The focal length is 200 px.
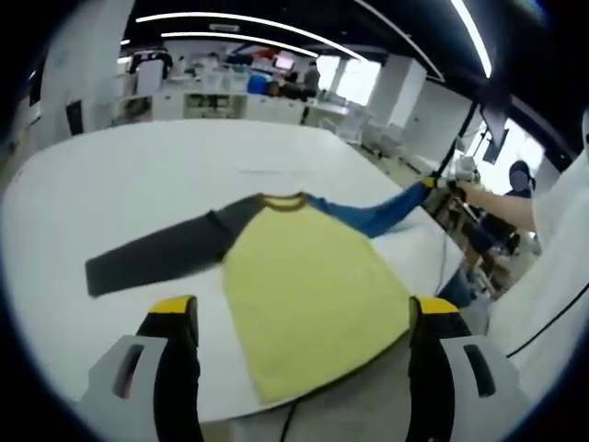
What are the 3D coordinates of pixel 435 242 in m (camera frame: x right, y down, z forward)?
(0.492, 0.099, 0.595)

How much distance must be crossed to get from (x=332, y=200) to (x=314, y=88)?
4747 millimetres

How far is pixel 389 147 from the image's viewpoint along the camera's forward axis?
10.583 ft

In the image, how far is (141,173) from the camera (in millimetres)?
427

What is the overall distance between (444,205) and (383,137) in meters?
2.273

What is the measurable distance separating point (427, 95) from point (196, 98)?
228.52 inches

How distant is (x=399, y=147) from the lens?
3165mm

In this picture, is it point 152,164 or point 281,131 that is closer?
point 152,164

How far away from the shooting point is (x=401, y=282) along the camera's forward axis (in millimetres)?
405

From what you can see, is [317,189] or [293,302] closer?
[293,302]

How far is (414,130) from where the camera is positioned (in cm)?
421.4

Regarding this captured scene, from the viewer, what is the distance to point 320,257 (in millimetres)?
402

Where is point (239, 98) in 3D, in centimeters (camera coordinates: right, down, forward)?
(-88.3, -165.4, 229.3)

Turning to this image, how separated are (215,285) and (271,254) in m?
0.124

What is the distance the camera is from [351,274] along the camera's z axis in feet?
1.271

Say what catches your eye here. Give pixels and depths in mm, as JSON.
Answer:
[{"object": "white table", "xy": [138, 175], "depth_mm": 417}]

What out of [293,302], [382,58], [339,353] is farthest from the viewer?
[382,58]

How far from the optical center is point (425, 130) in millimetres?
3932
